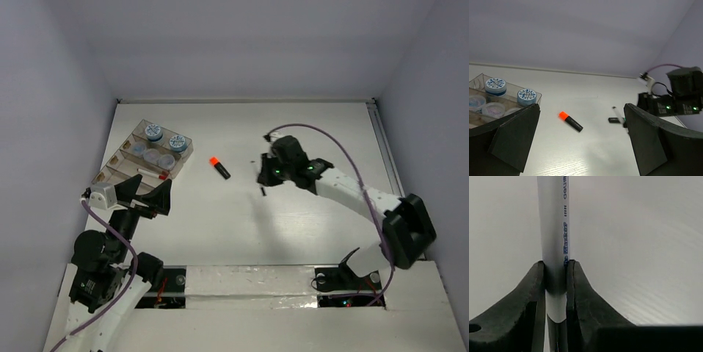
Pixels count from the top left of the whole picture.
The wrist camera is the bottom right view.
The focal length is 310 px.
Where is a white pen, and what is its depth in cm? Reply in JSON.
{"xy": [552, 195], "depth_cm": 12.0}
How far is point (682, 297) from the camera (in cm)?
24.5
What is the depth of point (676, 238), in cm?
24.1
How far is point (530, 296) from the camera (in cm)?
9.8
